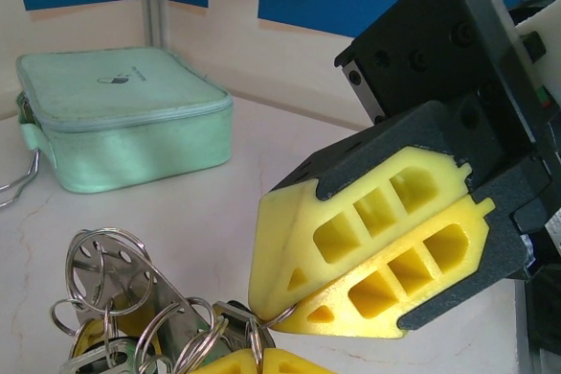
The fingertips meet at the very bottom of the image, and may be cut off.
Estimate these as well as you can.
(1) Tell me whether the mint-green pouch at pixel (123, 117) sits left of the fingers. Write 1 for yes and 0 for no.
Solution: 1
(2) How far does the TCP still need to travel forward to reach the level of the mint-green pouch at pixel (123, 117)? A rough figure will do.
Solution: 34 cm
